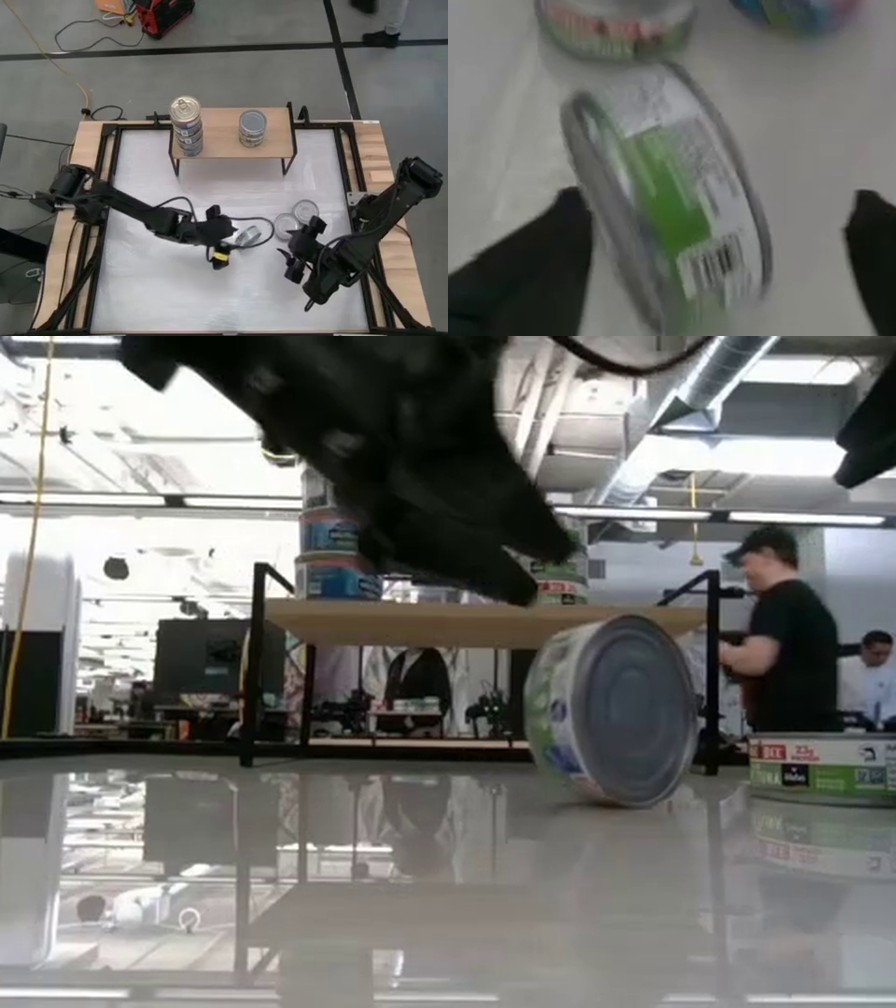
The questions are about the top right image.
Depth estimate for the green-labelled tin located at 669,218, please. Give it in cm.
12.9 centimetres from the camera.

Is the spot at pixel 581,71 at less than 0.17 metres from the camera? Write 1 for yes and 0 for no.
0

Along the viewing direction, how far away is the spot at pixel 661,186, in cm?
Close to 12.9 centimetres.

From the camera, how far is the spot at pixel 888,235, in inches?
Its depth is about 3.5 inches.

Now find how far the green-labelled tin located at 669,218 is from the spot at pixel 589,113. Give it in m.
Around 0.036 metres.

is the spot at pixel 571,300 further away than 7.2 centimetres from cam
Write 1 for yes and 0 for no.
1

